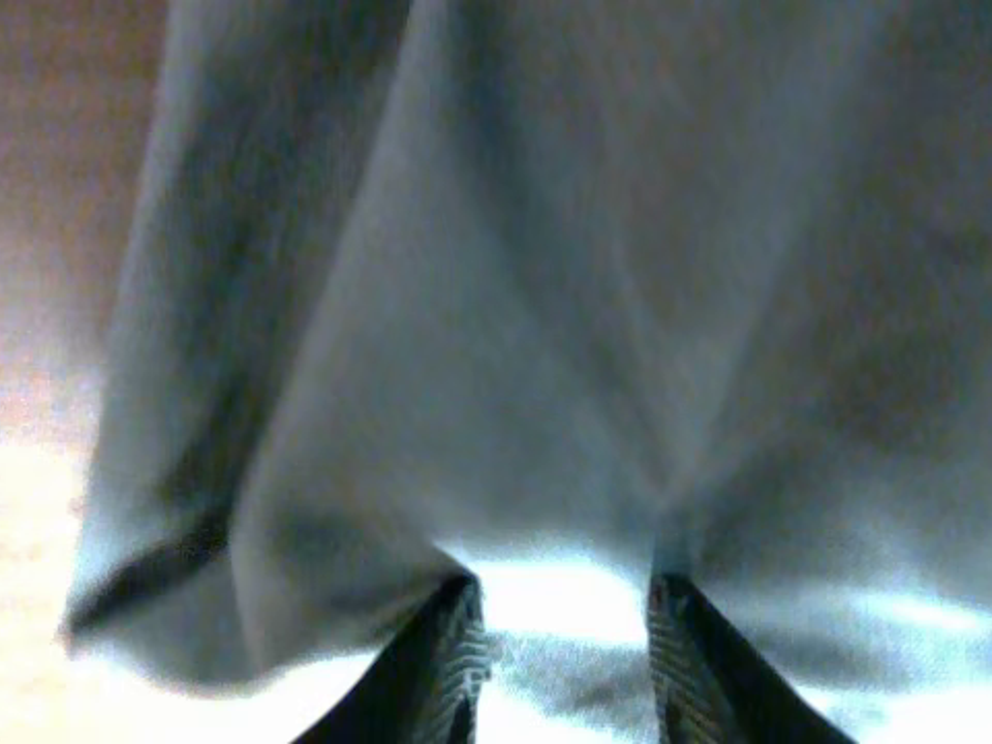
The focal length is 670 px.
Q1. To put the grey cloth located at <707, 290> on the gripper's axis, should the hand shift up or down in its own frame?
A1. up

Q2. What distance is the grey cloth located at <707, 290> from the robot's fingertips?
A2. 4.9 centimetres

